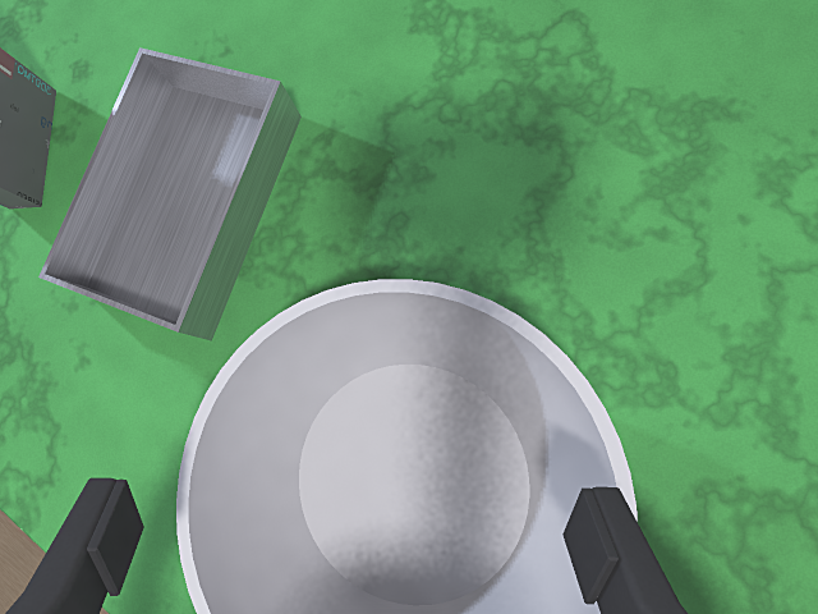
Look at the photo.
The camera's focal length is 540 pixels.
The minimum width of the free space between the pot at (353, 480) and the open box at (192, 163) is 1.7 inches.
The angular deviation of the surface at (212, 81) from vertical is 0°.
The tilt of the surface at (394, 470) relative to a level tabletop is 0°.
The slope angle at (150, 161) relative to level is 1°.
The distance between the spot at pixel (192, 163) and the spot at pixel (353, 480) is 6.5 inches.
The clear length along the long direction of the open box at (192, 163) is 4.3 inches.
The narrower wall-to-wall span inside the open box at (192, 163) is 2.7 inches.
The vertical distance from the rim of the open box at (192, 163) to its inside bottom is 1.0 inches.
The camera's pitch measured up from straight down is 12°.
